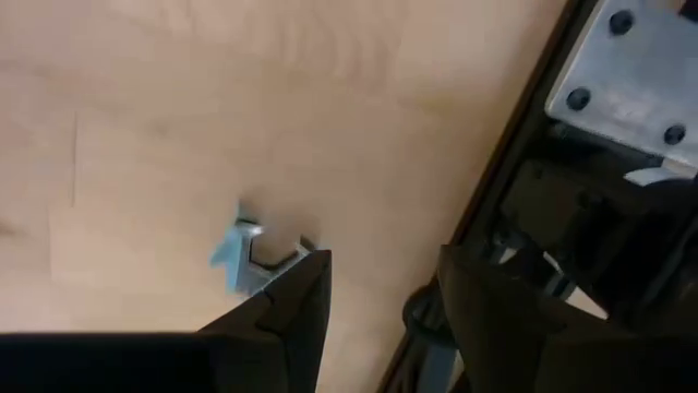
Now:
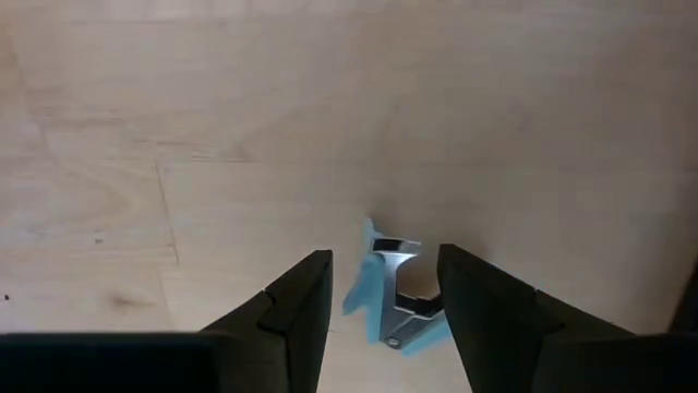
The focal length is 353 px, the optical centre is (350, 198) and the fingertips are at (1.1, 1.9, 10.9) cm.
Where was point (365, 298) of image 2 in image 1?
[228, 256]
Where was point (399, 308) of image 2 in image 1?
[252, 265]
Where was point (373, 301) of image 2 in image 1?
[233, 258]
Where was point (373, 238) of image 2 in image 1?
[237, 217]
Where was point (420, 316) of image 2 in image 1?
[265, 272]
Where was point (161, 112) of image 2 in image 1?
[93, 79]
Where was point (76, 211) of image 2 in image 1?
out of view
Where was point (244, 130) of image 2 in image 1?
[162, 113]
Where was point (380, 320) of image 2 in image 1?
[236, 272]
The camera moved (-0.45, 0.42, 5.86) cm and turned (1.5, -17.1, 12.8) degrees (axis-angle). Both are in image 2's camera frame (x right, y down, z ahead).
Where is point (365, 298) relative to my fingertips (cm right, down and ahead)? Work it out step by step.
In image 1: (228, 256)
Lens distortion: small
Without the rotation = (228, 256) rotated by (-1.5, 17.1, -12.8) degrees = (353, 275)
Parallax in y = 275 - 298 = -23 px
Pixels from centre = 275 - 198 = 77 px
Depth = (focal length * move down - pixels from centre * move ahead) / parallax = (353 * 0.42 - 77 * 5.86) / (-23) = (148.26 - 451.22) / (-23) = -302.96 / (-23) = 13.2 cm
Right of the camera = (x - centre x) * depth / focal length = (365 - 350) * 13.2 / 353 = 0.6 cm
Down from the camera = (y - centre y) * depth / focal length = (298 - 198) * 13.2 / 353 = 3.7 cm
Offset = (right, down, depth) - fingertips = (0.6, 3.7, 13.2) - (1.1, 1.9, 10.9) = (-0.5, 1.8, 2.3) cm
If I closed now, would that point be between the fingertips? no
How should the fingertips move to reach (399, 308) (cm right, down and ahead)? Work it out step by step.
In image 1: (252, 265)
Lens distortion: small
Without the rotation = (252, 265) rotated by (-1.5, 17.1, -12.8) degrees = (376, 280)
Parallax in y = 280 - 308 = -28 px
Pixels from centre = 280 - 198 = 82 px
Depth = (focal length * move down - pixels from centre * move ahead) / parallax = (353 * 0.42 - 82 * 5.86) / (-28) = (148.26 - 480.52) / (-28) = -332.26 / (-28) = 11.9 cm
Right of the camera = (x - centre x) * depth / focal length = (399 - 350) * 11.9 / 353 = 1.7 cm
Down from the camera = (y - centre y) * depth / focal length = (308 - 198) * 11.9 / 353 = 3.7 cm
Offset = (right, down, depth) - fingertips = (1.7, 3.7, 11.9) - (1.1, 1.9, 10.9) = (0.6, 1.8, 1.0) cm
If I closed now, would that point be between the fingertips? no
